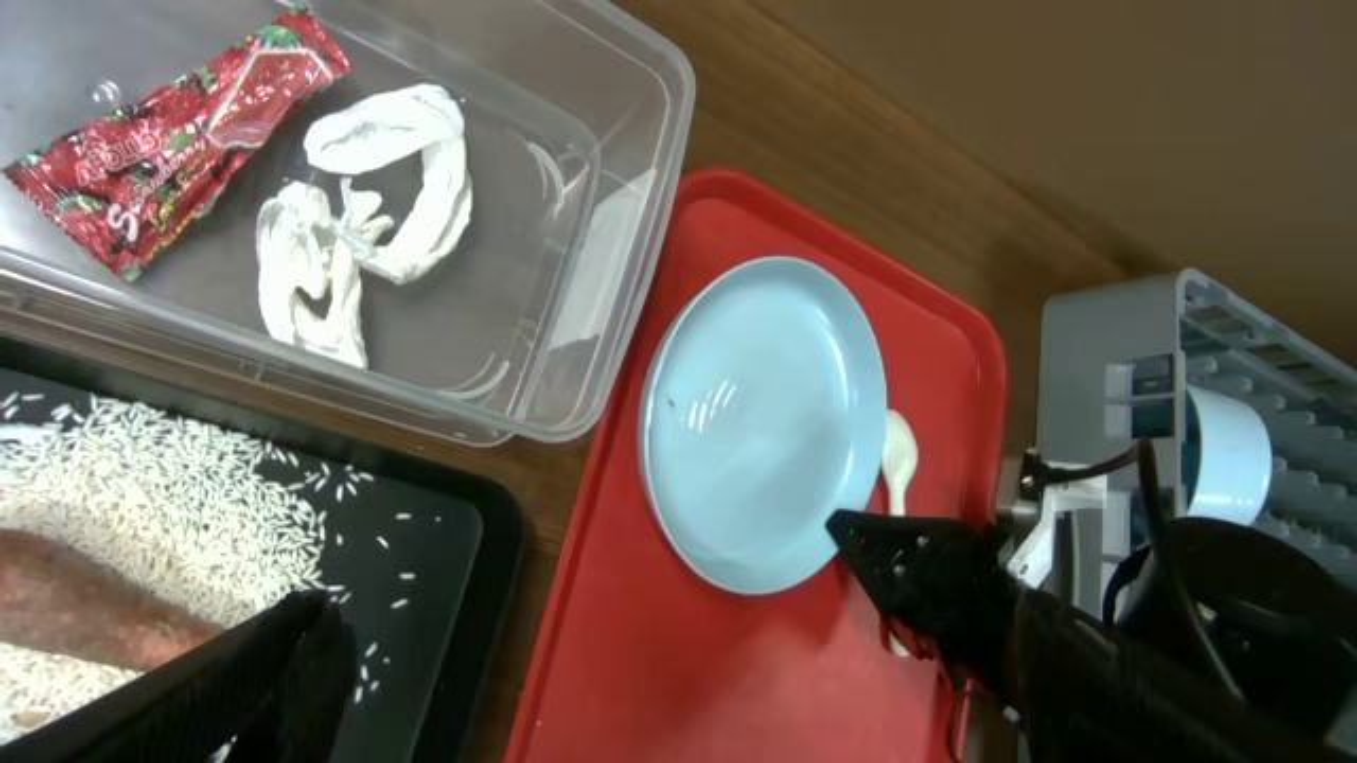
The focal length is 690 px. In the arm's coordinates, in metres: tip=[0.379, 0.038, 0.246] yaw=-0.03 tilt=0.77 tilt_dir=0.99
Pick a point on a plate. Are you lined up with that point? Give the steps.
Plate: at (766, 382)
Going straight down, the gripper lands at: (425, 541)
Offset right in the image: about 0.190 m
Offset up in the image: about 0.093 m
Image right, in the arm's axes = (cos(yaw), sin(yaw)) = (cos(-0.03), sin(-0.03)) = (1.000, -0.030)
Image up, in the arm's axes = (-sin(yaw), cos(yaw)) = (0.030, 1.000)
Move = offset right * image right + offset up * image up = 0.190 * (1.000, -0.030) + 0.093 * (0.030, 1.000) = (0.193, 0.087) m
New position = tip + move = (0.379, 0.038) + (0.193, 0.087) = (0.572, 0.125) m
Length of the move = sqrt(0.193^2 + 0.087^2) = 0.212 m
Lined up (within 0.02 m)? 0.212 >= 0.02, so no
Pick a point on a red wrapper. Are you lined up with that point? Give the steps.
Red wrapper: at (134, 172)
Going straight down, the gripper lands at: (425, 541)
Offset right in the image: about -0.125 m
Offset up in the image: about 0.147 m
Image right, in the arm's axes = (cos(yaw), sin(yaw)) = (cos(-0.03), sin(-0.03)) = (1.000, -0.030)
Image up, in the arm's axes = (-sin(yaw), cos(yaw)) = (0.030, 1.000)
Move = offset right * image right + offset up * image up = -0.125 * (1.000, -0.030) + 0.147 * (0.030, 1.000) = (-0.121, 0.151) m
New position = tip + move = (0.379, 0.038) + (-0.121, 0.151) = (0.258, 0.189) m
Length of the move = sqrt((-0.121)^2 + 0.151^2) = 0.193 m
Lined up (within 0.02 m)? 0.193 >= 0.02, so no
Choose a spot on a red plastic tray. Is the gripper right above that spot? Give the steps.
Red plastic tray: at (685, 670)
Going straight down, the gripper lands at: (425, 541)
Offset right in the image: about 0.138 m
Offset up in the image: about -0.070 m
Image right, in the arm's axes = (cos(yaw), sin(yaw)) = (cos(-0.03), sin(-0.03)) = (1.000, -0.030)
Image up, in the arm's axes = (-sin(yaw), cos(yaw)) = (0.030, 1.000)
Move = offset right * image right + offset up * image up = 0.138 * (1.000, -0.030) + (-0.070) * (0.030, 1.000) = (0.136, -0.074) m
New position = tip + move = (0.379, 0.038) + (0.136, -0.074) = (0.515, -0.036) m
Length of the move = sqrt(0.136^2 + (-0.074)^2) = 0.155 m
Lined up (within 0.02 m)? 0.155 >= 0.02, so no
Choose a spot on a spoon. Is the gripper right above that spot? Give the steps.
Spoon: at (902, 446)
Going straight down, the gripper lands at: (425, 541)
Offset right in the image: about 0.297 m
Offset up in the image: about 0.060 m
Image right, in the arm's axes = (cos(yaw), sin(yaw)) = (cos(-0.03), sin(-0.03)) = (1.000, -0.030)
Image up, in the arm's axes = (-sin(yaw), cos(yaw)) = (0.030, 1.000)
Move = offset right * image right + offset up * image up = 0.297 * (1.000, -0.030) + 0.060 * (0.030, 1.000) = (0.299, 0.051) m
New position = tip + move = (0.379, 0.038) + (0.299, 0.051) = (0.678, 0.089) m
Length of the move = sqrt(0.299^2 + 0.051^2) = 0.303 m
Lined up (within 0.02 m)? 0.303 >= 0.02, so no
